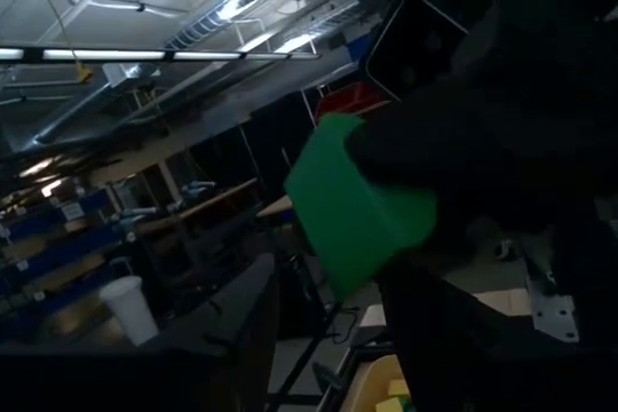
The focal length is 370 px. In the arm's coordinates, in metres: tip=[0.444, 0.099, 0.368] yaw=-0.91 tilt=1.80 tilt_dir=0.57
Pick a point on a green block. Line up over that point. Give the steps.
Green block: pixel (363, 219)
Where the gripper would land: (337, 274)
Offset right in the image ≈ 0.011 m
Offset up in the image ≈ -0.016 m (measured parallel to the ground, though from here the point appears above the landing spot)
Image right, in the arm's axes = (cos(yaw), sin(yaw)) = (cos(-0.91), sin(-0.91)) = (0.614, -0.790)
Image up, in the arm's axes = (-sin(yaw), cos(yaw)) = (0.790, 0.614)
Move = offset right × image right + offset up × image up = 0.011 × (0.614, -0.790) + (-0.016) × (0.790, 0.614) = (-0.006, -0.019) m
Target = tip + move = (0.444, 0.099) + (-0.006, -0.019) = (0.438, 0.080) m
Length of the move = √((-0.006)² + (-0.019)²) = 0.01992 m
Lined up to begin with (within 0.02 m)? 0.01992 < 0.02, so yes
